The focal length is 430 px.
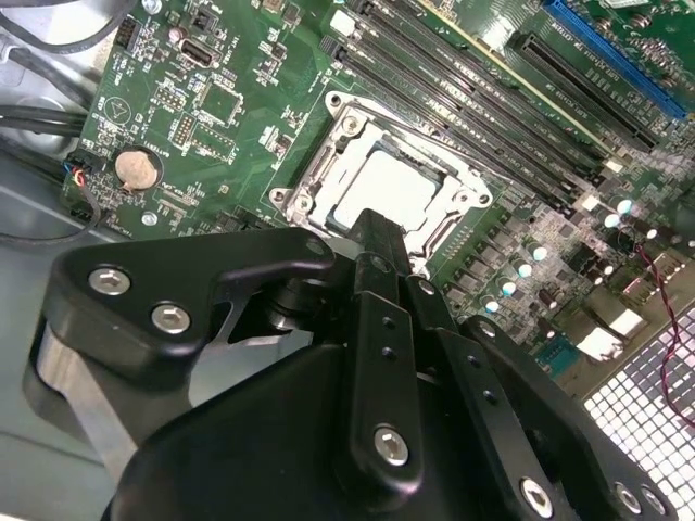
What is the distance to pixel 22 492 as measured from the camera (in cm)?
11.3

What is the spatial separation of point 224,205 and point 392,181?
0.090m

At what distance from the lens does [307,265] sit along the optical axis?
10.7cm

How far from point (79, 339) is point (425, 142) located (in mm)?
185

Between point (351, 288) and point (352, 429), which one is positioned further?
point (351, 288)

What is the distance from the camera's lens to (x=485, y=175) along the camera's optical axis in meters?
0.229

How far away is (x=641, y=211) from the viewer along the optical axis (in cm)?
24.2

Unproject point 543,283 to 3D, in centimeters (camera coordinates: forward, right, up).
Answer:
(26.2, 12.1, -1.6)

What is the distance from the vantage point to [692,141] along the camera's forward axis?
226 millimetres

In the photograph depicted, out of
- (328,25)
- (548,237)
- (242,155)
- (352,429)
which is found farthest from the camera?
(548,237)

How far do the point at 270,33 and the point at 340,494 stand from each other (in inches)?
7.59

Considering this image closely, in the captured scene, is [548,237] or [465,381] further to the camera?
[548,237]

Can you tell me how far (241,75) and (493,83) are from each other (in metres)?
0.120

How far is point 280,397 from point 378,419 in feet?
0.056

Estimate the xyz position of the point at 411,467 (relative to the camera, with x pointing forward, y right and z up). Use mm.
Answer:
(63, 10, -31)

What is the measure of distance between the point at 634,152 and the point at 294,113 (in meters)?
0.180

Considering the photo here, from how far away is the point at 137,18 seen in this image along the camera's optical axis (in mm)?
189

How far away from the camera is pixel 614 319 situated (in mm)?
243

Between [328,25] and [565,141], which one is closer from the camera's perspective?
[328,25]

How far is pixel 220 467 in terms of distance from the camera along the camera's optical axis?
0.058 meters

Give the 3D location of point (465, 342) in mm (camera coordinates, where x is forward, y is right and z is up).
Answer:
(102, 28, -20)

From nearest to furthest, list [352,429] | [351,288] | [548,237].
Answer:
1. [352,429]
2. [351,288]
3. [548,237]

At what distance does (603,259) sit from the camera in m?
0.249
